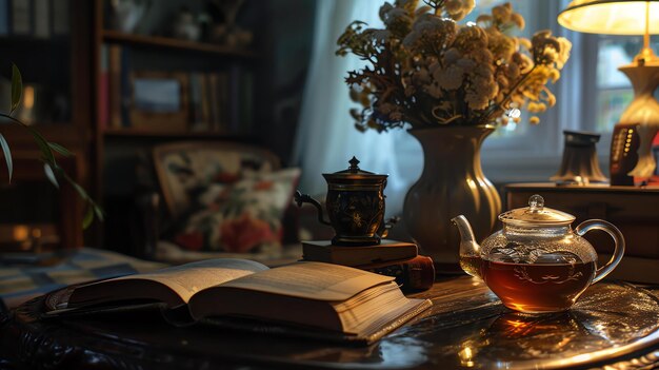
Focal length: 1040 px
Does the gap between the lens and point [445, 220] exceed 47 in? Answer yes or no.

yes

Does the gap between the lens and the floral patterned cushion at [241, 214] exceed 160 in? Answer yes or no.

no

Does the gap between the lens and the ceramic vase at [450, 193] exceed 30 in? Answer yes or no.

yes

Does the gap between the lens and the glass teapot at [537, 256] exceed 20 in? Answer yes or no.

yes

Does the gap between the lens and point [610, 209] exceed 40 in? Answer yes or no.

yes

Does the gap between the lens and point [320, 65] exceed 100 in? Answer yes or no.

yes

